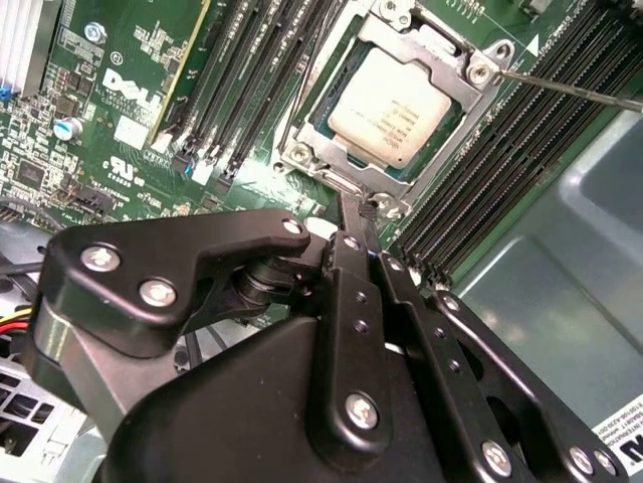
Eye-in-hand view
What is the distance between the spot at pixel (225, 231) and the spot at pixel (439, 202), measured point to point?
a. 8.2 centimetres
b. 3.1 centimetres
c. 13.2 centimetres
d. 5.1 centimetres
Answer: c. 13.2 centimetres
Report the point-to-point distance between the spot at pixel (509, 196) and the spot at pixel (62, 383).
a. 11.2 centimetres
b. 19.4 centimetres
Answer: b. 19.4 centimetres
What's the range from the camera to the spot at pixel (439, 202)?
a. 6.7 centimetres
b. 11.5 centimetres
c. 19.8 centimetres
Answer: c. 19.8 centimetres
I'm checking: the spot at pixel (348, 411) further than 4 centimetres from the camera?
a. No
b. Yes
Answer: b. Yes
quick q: the spot at pixel (521, 256) under 40 centimetres from the cam?
a. No
b. Yes
Answer: b. Yes
